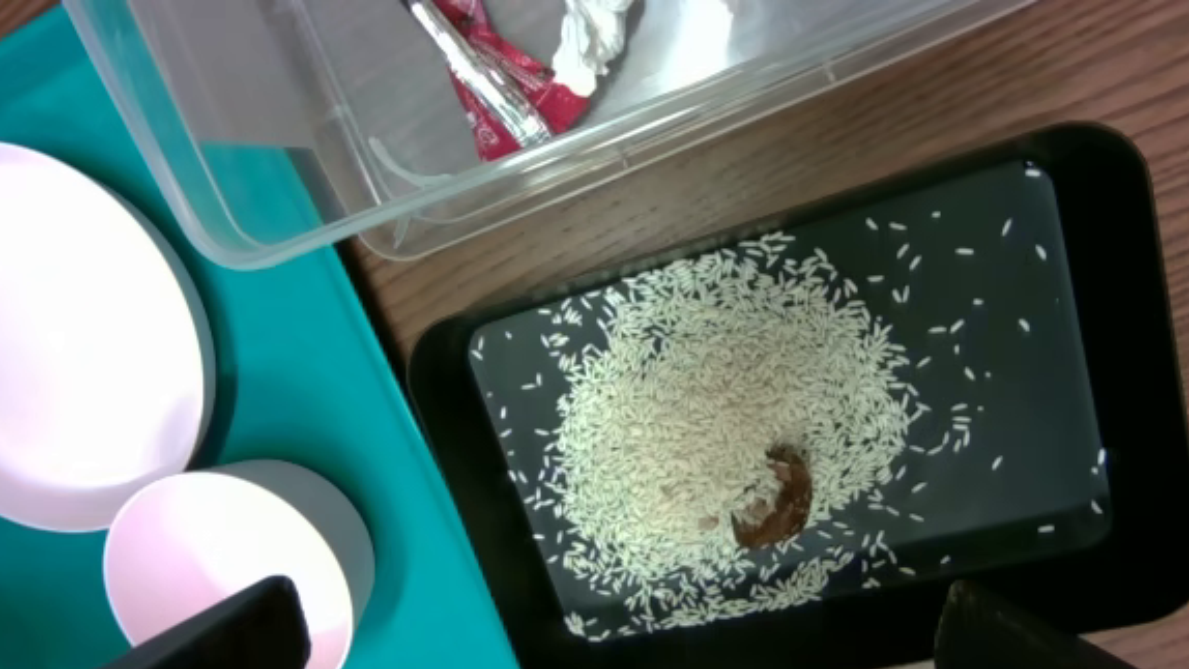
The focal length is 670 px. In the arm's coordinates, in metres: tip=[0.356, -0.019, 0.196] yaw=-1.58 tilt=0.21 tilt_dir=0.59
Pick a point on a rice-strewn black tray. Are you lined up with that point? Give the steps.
Rice-strewn black tray: pixel (1071, 529)
Spot straight below the gripper: (677, 336)
Offset right in the image ≈ 0.171 m
Offset up in the image ≈ -0.077 m
Image right, in the arm's axes = (cos(yaw), sin(yaw)) = (cos(-1.58), sin(-1.58)) = (-0.009, -1.000)
Image up, in the arm's axes = (-sin(yaw), cos(yaw)) = (1.000, -0.009)
Move = offset right × image right + offset up × image up = 0.171 × (-0.009, -1.000) + (-0.077) × (1.000, -0.009) = (-0.079, -0.170) m
Goal = tip + move = (0.356, -0.019) + (-0.079, -0.170) = (0.277, -0.189) m
Distance to move = √((-0.079)² + (-0.170)²) = 0.187 m
Lined up (within 0.02 m)? 0.187 ≥ 0.02, so no
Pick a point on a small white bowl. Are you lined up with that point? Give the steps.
Small white bowl: pixel (235, 525)
Spot straight below the gripper: (677, 336)
Offset right in the image ≈ -0.214 m
Offset up in the image ≈ -0.100 m
Image right, in the arm's axes = (cos(yaw), sin(yaw)) = (cos(-1.58), sin(-1.58)) = (-0.009, -1.000)
Image up, in the arm's axes = (-sin(yaw), cos(yaw)) = (1.000, -0.009)
Move = offset right × image right + offset up × image up = -0.214 × (-0.009, -1.000) + (-0.100) × (1.000, -0.009) = (-0.098, 0.215) m
Goal = tip + move = (0.356, -0.019) + (-0.098, 0.215) = (0.258, 0.196) m
Distance to move = √((-0.098)² + 0.215²) = 0.236 m
Lined up (within 0.02 m)? 0.236 ≥ 0.02, so no
